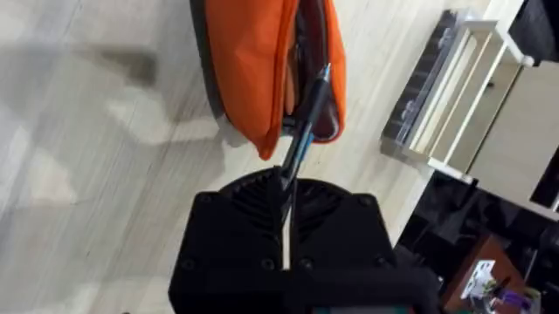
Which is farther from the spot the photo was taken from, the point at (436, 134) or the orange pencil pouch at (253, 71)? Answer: the point at (436, 134)
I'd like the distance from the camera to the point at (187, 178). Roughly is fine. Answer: approx. 12 inches
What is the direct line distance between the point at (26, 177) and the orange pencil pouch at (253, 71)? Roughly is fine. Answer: approx. 7 inches
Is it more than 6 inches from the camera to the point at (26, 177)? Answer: yep
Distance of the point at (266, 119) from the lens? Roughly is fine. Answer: approx. 10 inches
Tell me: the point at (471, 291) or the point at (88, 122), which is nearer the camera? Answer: the point at (88, 122)
